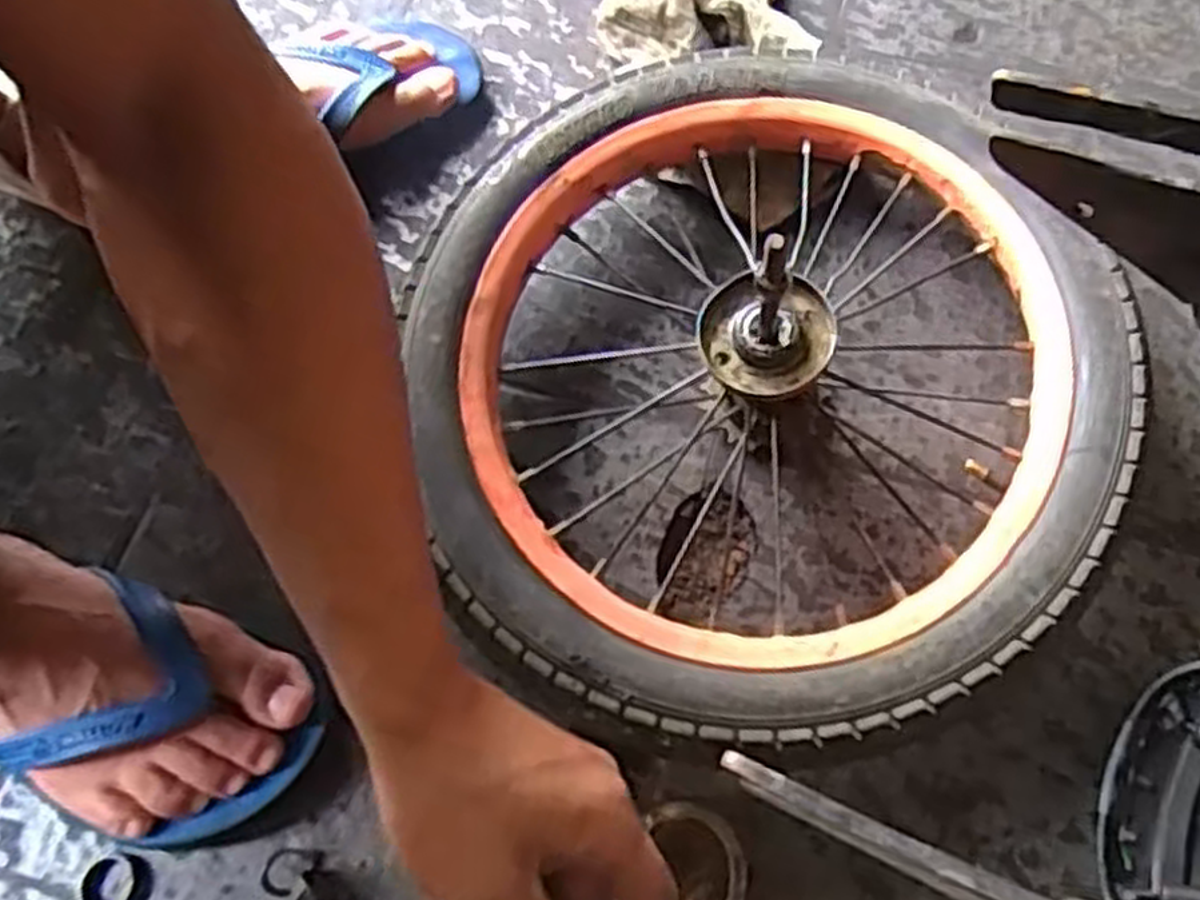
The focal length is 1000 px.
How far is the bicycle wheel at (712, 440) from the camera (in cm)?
55.0
